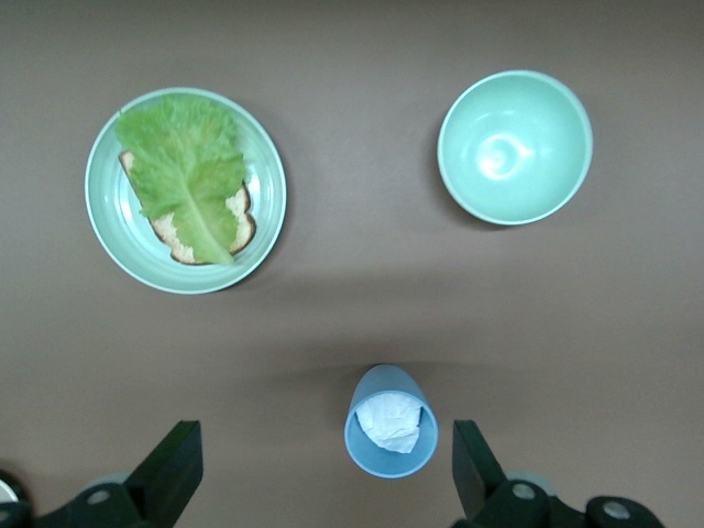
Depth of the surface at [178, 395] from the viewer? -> 18.5in.
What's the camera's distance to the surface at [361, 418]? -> 16.2in.
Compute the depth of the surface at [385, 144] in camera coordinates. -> 17.1in.
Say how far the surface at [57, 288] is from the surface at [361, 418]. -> 14.0in.
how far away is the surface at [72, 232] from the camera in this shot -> 17.8in.
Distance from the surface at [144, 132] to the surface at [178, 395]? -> 10.9in.
